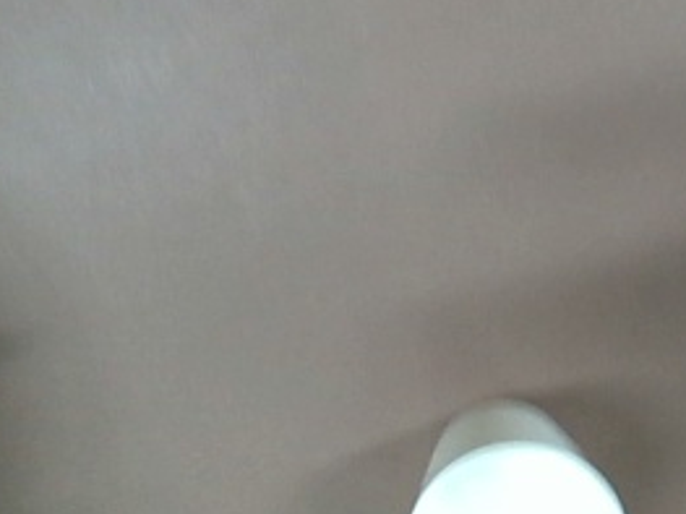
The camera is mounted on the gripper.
Q1. For this image, determine the depth of the spot at [356, 426].
A) 643 mm
B) 427 mm
A1. B

Q2. For this image, determine the depth of the spot at [329, 332].
A) 421 mm
B) 1707 mm
C) 3435 mm
D) 848 mm
A2. A

Q3. For this image, determine the depth of the spot at [416, 429].
A) 280 mm
B) 977 mm
C) 425 mm
D) 644 mm
A3. C

Q4. For this image, determine the depth of the spot at [402, 95].
A) 2138 mm
B) 1226 mm
C) 403 mm
D) 703 mm
A4. C

Q5. For this image, determine the depth of the spot at [666, 405].
A) 3801 mm
B) 415 mm
C) 1816 mm
D) 868 mm
A5. B

Q6. For this image, determine the depth of the spot at [324, 118].
A) 251 mm
B) 407 mm
A6. B

